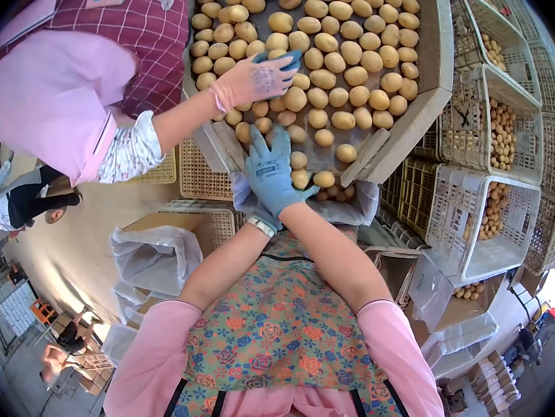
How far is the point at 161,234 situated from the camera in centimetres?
83.8

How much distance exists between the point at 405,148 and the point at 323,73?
22.4 cm

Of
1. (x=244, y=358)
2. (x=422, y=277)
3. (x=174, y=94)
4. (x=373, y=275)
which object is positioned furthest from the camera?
(x=422, y=277)

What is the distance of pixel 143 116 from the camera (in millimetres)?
277

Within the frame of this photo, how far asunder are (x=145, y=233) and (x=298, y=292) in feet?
2.635

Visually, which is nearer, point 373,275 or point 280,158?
point 373,275

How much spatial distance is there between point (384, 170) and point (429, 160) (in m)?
0.562

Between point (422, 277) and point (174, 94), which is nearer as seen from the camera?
point (174, 94)

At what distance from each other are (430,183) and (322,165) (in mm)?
565

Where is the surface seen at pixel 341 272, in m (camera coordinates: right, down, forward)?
(0.113, 0.112, 0.355)

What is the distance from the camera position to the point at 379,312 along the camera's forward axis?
0.858 feet

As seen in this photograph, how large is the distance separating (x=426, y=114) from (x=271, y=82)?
0.306m

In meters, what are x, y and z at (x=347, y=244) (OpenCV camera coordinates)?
(0.126, 0.063, 0.367)

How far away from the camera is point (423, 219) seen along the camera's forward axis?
2.604 ft

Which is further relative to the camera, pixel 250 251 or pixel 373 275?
pixel 250 251

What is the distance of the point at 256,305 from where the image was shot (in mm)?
311

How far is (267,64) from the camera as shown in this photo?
28.8 cm

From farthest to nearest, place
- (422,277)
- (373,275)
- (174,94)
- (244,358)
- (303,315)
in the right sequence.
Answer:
(422,277) → (174,94) → (373,275) → (303,315) → (244,358)

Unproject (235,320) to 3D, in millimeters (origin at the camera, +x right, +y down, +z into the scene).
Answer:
(-60, 158, 272)

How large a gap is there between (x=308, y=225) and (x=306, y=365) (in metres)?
0.260

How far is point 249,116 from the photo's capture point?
1.595 ft

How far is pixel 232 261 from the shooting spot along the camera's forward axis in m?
0.413

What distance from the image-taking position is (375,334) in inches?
9.23
